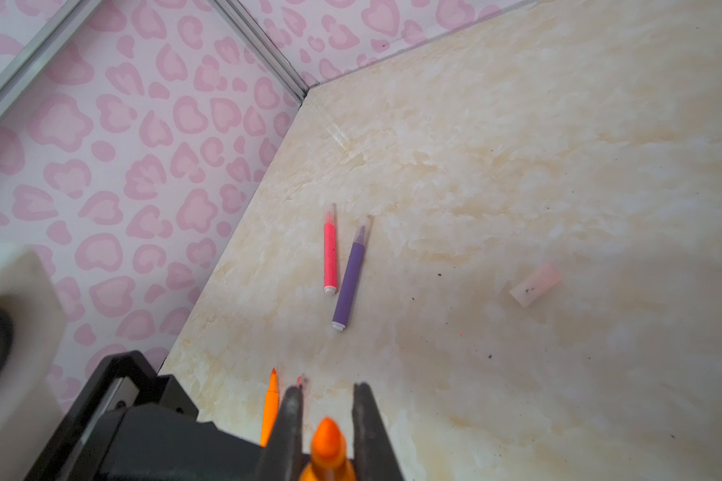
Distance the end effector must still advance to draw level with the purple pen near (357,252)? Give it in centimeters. Around 26.6 centimeters.
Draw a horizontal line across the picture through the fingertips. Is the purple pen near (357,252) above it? Yes.
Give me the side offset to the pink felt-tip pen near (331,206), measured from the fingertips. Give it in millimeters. Right: 16 millimeters.
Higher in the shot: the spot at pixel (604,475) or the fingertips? The fingertips.
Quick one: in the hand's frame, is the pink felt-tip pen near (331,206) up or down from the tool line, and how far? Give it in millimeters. Down: 111 millimeters.
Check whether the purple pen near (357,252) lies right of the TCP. Yes.
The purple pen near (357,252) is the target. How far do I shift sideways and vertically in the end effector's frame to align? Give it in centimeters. Right: 4.3 centimeters; down: 11.8 centimeters.
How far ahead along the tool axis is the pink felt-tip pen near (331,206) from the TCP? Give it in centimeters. Around 37.5 centimeters.
